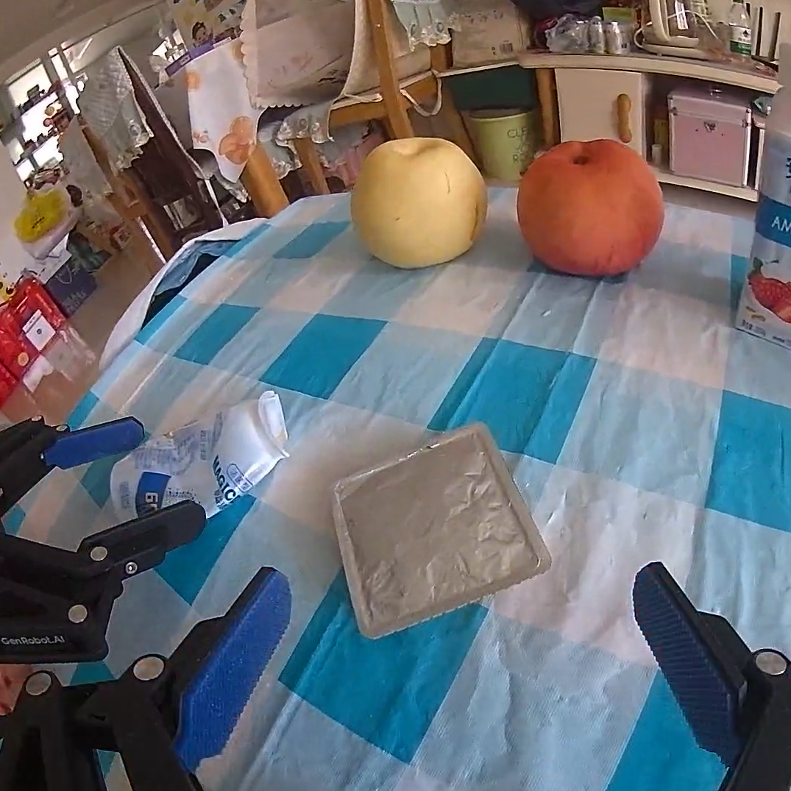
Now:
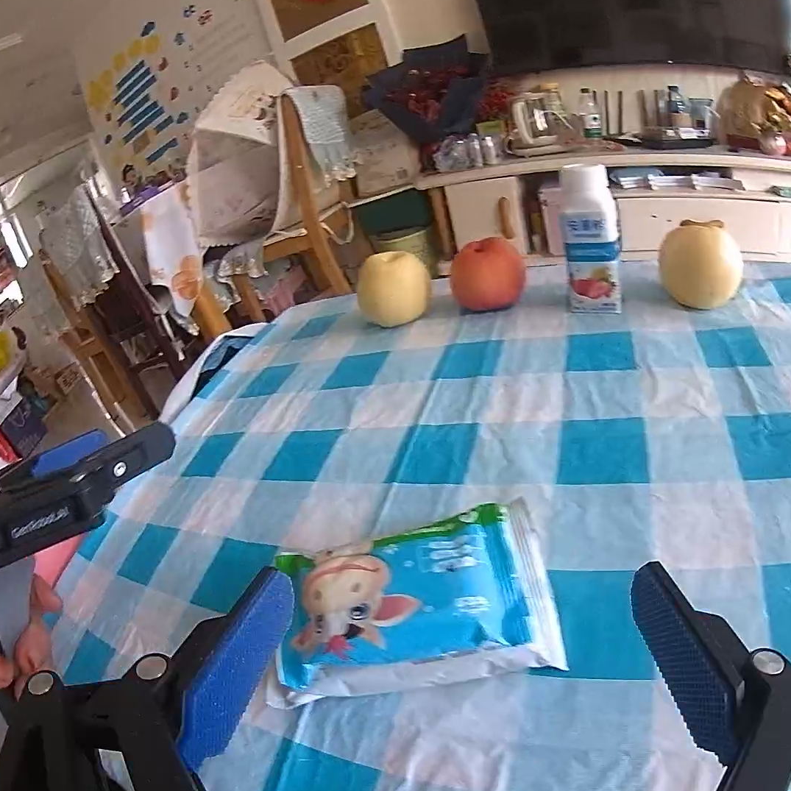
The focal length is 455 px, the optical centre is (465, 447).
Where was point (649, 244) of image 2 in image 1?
hidden
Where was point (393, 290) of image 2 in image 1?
[403, 207]
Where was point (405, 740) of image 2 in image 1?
out of view
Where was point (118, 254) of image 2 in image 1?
[156, 117]
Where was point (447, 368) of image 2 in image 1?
[468, 403]
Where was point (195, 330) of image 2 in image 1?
[244, 197]
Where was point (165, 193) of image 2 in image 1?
[217, 51]
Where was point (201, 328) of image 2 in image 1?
[250, 195]
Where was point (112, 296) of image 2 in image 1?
[155, 158]
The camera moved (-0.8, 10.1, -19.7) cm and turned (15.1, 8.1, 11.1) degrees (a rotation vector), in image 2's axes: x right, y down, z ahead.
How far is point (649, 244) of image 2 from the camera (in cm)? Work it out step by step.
Match in image 1: hidden, so can't triangulate
Depth by eye ~ 127.7 cm
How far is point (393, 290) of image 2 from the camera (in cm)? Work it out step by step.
Match in image 1: (403, 207)
Lens distortion: too large to triangulate
Depth by eye ~ 42.9 cm
